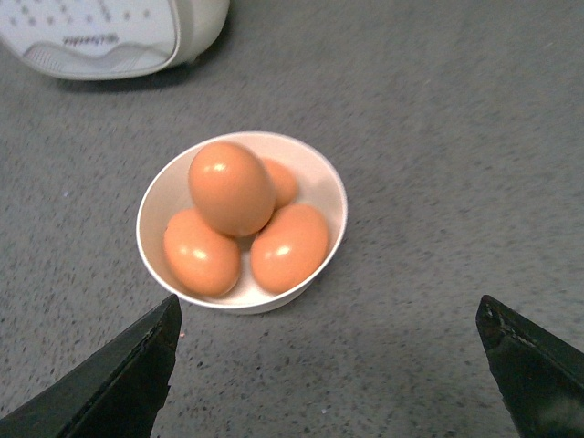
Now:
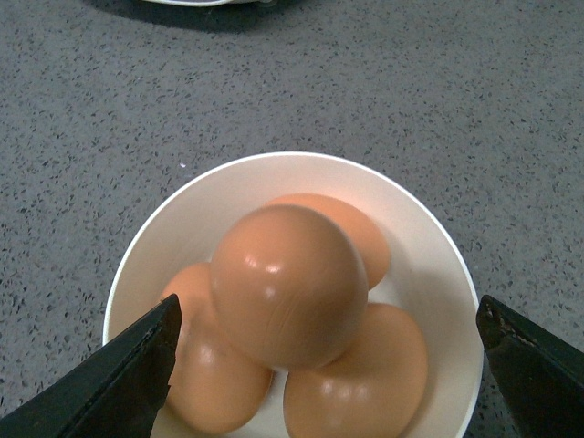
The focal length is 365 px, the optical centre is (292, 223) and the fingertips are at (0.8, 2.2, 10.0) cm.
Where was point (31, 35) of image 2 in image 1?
[30, 120]
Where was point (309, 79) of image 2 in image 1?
[232, 103]
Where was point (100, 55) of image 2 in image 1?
[84, 120]
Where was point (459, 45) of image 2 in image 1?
[327, 59]
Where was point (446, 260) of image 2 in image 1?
[327, 175]
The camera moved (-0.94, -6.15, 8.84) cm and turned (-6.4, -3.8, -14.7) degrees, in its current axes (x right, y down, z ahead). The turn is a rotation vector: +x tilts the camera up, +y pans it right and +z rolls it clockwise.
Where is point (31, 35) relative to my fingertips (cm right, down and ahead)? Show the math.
Same point in image 1: (30, 120)
Lens distortion: small
Corrected for the turn = (30, 120) rotated by (6.4, 3.8, 14.7) degrees = (93, 19)
Shift in x = 93 - 31 = 62 px
Pixels from centre = 93 - 292 = -199 px
Depth = (focal length * move right - pixels from centre * move ahead) / shift = (365 * (-0.94) - (-199) * 8.84) / 62 = (-343.1 - (-1759.16)) / 62 = 1416.06 / 62 = 22.8 cm
Right of the camera: about -16.5 cm
Down from the camera: about -11.9 cm
Offset = (right, down, depth) - fingertips = (-16.5, -11.9, 22.8) - (0.8, 2.2, 10.0) = (-17.3, -14.1, 12.8) cm
Would closing now pinch that exact spot? no
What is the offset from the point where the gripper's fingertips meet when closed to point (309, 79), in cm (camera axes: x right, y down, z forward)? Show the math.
Same point in image 1: (232, 103)
Lens distortion: small
Corrected for the turn = (232, 103) rotated by (6.4, 3.8, 14.7) degrees = (293, 48)
Shift in y = 48 - 79 = -31 px
Pixels from centre = 48 - 223 = -175 px
Depth = (focal length * move down - pixels from centre * move ahead) / shift = (365 * (-6.15) - (-175) * 8.84) / (-31) = (-2244.75 - (-1547)) / (-31) = -697.75 / (-31) = 22.5 cm
Right of the camera = (x - centre x) * depth / focal length = (309 - 292) * 22.5 / 365 = 1.0 cm
Down from the camera = (y - centre y) * depth / focal length = (79 - 223) * 22.5 / 365 = -8.9 cm
Offset = (right, down, depth) - fingertips = (1.0, -8.9, 22.5) - (0.8, 2.2, 10.0) = (0.2, -11.1, 12.5) cm
Would closing now pinch that exact spot? no
